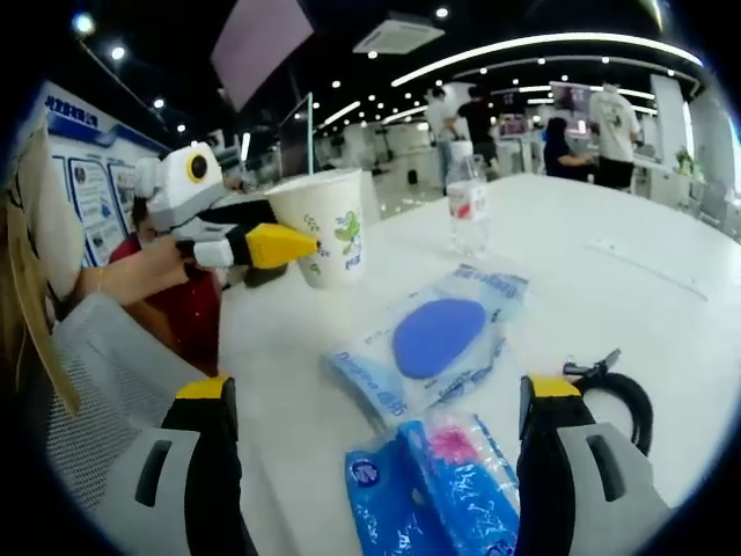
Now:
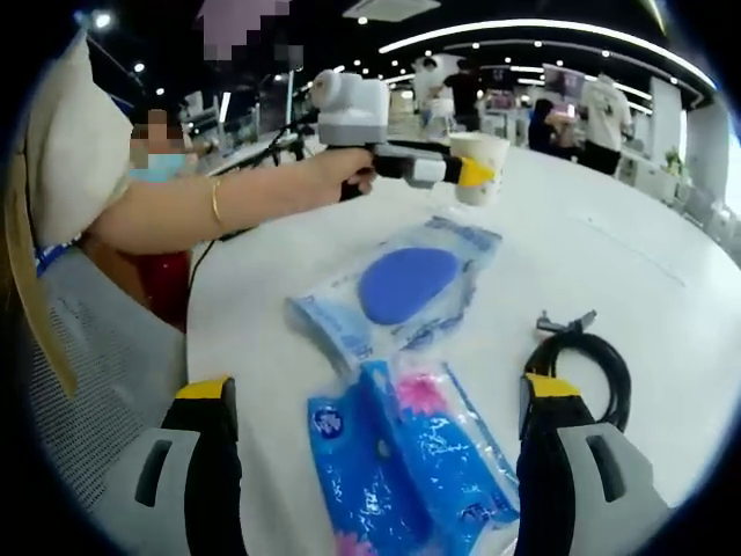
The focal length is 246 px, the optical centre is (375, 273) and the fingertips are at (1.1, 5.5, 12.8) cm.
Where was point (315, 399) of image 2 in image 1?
[353, 452]
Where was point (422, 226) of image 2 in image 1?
[450, 276]
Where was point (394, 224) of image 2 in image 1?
[422, 274]
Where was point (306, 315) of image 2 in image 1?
[342, 373]
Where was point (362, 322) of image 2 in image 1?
[397, 378]
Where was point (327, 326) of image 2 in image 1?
[363, 383]
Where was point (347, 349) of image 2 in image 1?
[383, 405]
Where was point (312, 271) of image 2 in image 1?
[344, 327]
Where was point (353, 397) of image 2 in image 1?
[389, 452]
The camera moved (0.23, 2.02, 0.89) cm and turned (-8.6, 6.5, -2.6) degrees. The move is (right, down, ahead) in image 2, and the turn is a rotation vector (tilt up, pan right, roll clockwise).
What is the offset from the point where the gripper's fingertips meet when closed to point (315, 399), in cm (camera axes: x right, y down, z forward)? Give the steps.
Same point in image 1: (353, 452)
Lens distortion: too large to triangulate
Depth ≈ 14.6 cm
Right of the camera ≈ -4.0 cm
Down from the camera ≈ 8.4 cm
From the fingertips = (right, down, depth) − fingertips = (-4.0, 8.4, 14.6) − (1.1, 5.5, 12.8) = (-5.1, 2.9, 1.8) cm
Between the fingers? no
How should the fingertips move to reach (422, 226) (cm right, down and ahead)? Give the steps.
Same point in image 1: (450, 276)
Lens distortion: too large to triangulate
Depth ≈ 30.3 cm
Right of the camera = (x − centre x) × depth ÷ focal length = (422 − 375) × 30.3 ÷ 246 = 5.8 cm
Down from the camera = (y − centre y) × depth ÷ focal length = (226 − 273) × 30.3 ÷ 246 = -5.8 cm
From the fingertips = (right, down, depth) − fingertips = (5.8, -5.8, 30.3) − (1.1, 5.5, 12.8) = (4.7, -11.3, 17.5) cm
Between the fingers? no
